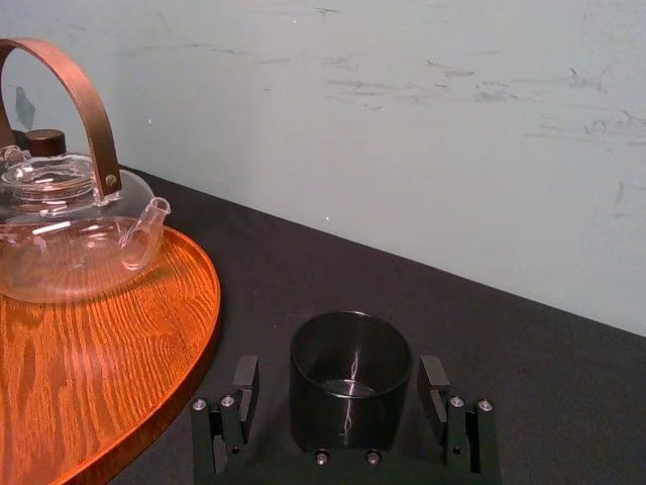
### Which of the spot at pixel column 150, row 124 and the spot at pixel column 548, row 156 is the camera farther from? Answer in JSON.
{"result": "spot at pixel column 150, row 124"}

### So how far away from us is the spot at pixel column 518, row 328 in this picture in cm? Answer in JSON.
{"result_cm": 33.2}

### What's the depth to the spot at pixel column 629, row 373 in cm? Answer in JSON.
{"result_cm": 29.5}

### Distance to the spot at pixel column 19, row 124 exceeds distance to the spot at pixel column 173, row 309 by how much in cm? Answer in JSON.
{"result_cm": 43.7}

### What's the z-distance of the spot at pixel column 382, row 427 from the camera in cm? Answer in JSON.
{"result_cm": 20.3}

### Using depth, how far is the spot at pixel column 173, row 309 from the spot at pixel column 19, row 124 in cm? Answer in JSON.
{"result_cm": 70.0}

